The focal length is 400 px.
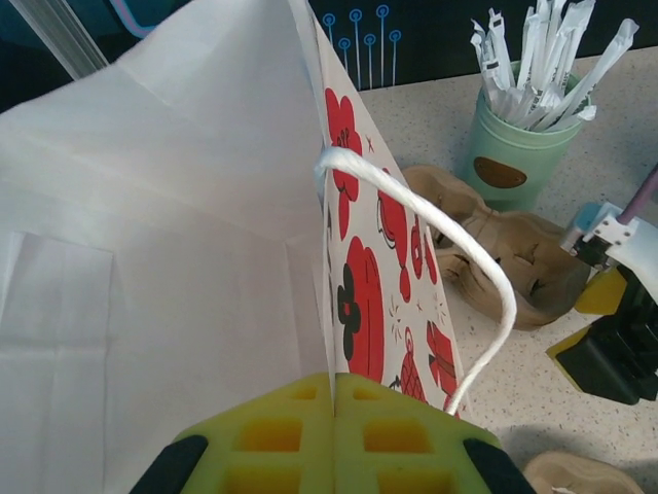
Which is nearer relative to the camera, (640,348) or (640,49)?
(640,348)

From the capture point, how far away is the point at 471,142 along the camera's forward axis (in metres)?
0.457

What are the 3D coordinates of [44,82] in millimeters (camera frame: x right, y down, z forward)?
(-351, -202, 489)

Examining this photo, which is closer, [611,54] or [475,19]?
[611,54]

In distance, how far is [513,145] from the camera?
1.309 feet

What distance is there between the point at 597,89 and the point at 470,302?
0.425 metres

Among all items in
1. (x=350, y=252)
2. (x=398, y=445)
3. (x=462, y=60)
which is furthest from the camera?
(x=462, y=60)

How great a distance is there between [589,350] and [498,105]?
0.743ft

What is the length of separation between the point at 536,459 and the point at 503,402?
0.068 m

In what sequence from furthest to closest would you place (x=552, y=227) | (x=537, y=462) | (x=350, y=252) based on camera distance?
1. (x=552, y=227)
2. (x=537, y=462)
3. (x=350, y=252)

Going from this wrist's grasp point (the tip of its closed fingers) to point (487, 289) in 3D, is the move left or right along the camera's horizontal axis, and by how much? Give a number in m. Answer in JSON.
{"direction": "right", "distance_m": 0.151}

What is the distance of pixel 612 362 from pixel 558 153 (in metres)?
0.224

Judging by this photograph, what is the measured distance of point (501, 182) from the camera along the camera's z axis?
45.0 centimetres

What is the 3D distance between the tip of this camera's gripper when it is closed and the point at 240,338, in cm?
25.0

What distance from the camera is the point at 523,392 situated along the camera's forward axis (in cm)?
41.7

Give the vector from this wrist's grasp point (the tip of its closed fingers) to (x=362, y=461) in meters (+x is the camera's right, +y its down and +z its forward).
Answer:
(0.004, -0.003, -0.036)

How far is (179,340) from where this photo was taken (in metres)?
0.297

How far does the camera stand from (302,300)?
1.190 feet

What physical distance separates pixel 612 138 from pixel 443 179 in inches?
12.02

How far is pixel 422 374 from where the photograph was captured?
0.683ft

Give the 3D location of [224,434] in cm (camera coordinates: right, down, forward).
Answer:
(-1.7, 3.0, 6.4)

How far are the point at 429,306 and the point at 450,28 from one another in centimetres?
48.2

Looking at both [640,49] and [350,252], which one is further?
[640,49]

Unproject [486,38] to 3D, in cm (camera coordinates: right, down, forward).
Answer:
(14.1, -18.5, 35.3)

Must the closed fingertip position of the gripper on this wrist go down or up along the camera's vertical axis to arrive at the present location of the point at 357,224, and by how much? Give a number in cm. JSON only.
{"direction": "up", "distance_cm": 4.2}

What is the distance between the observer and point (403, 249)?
216 millimetres

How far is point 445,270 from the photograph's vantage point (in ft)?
1.370
